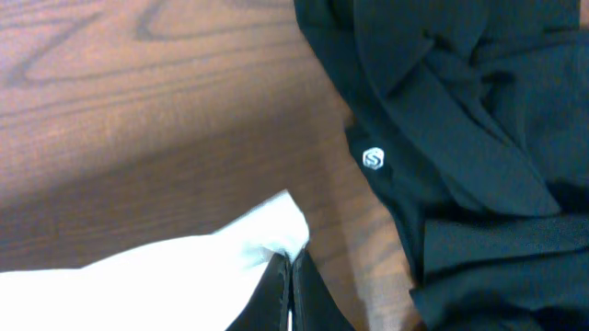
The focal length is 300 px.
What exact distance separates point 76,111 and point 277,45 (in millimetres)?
198

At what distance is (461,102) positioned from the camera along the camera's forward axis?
179 millimetres

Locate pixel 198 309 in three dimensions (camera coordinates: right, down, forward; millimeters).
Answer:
(-81, 126, 256)

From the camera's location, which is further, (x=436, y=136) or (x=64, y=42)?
(x=64, y=42)

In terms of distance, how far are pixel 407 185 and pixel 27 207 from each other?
1.118 feet

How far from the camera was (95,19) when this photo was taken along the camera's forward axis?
28.0 centimetres

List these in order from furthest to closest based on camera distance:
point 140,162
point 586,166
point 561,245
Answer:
1. point 140,162
2. point 586,166
3. point 561,245

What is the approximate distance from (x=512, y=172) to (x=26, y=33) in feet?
1.401

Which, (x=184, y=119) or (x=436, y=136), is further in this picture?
(x=184, y=119)

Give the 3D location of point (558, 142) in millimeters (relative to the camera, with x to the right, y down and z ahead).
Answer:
(186, -15, 206)

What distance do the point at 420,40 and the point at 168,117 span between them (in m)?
0.211

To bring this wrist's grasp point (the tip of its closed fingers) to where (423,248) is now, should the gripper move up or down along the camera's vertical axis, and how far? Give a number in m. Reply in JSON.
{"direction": "down", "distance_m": 0.027}

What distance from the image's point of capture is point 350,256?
24.7 centimetres

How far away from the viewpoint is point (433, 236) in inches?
8.29

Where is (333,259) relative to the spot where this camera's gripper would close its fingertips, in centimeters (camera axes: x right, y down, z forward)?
(3.5, 4.5, 15.3)

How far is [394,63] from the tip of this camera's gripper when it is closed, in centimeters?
15.2

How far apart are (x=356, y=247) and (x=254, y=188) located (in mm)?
99

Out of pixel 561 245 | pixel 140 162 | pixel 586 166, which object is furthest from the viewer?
pixel 140 162

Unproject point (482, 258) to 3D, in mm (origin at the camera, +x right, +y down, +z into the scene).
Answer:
(130, 65, 202)

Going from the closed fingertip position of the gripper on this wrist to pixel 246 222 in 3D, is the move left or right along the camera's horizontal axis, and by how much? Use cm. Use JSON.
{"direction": "left", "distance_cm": 3.9}

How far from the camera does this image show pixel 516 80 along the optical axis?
0.207 metres

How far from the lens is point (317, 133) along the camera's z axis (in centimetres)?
25.5

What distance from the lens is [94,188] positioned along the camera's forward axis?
0.893ft

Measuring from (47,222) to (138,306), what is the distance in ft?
0.386

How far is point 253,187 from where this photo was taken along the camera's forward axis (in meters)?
0.258

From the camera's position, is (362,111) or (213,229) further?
(213,229)

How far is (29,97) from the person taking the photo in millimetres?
283
